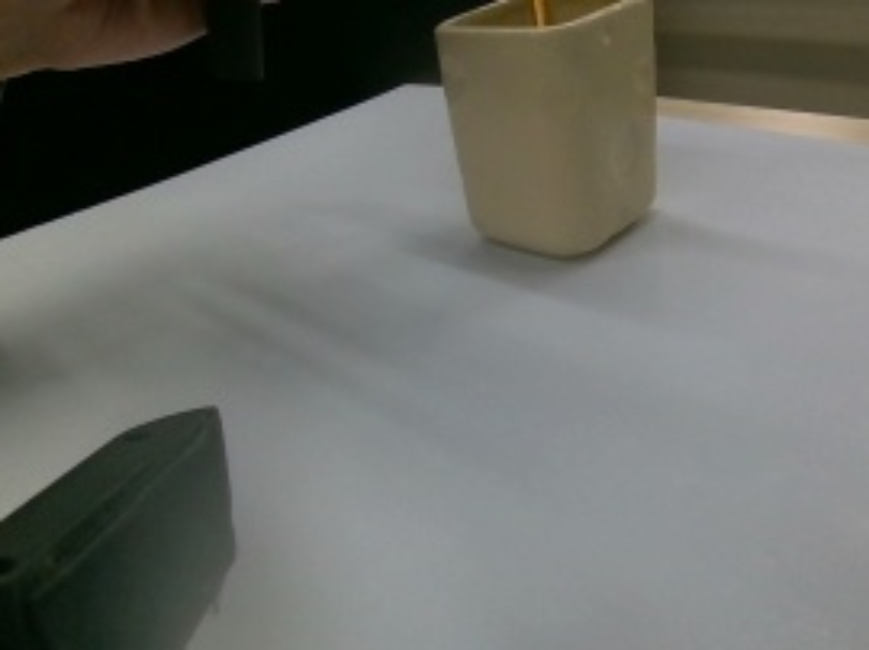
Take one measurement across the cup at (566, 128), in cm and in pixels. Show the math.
Actual size: about 9.9 cm
Edges: (452, 128), (654, 128)
Apparent size = 654 - 452 = 202 px
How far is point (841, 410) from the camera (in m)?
0.239
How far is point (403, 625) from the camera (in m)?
0.198
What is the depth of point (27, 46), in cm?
30.0
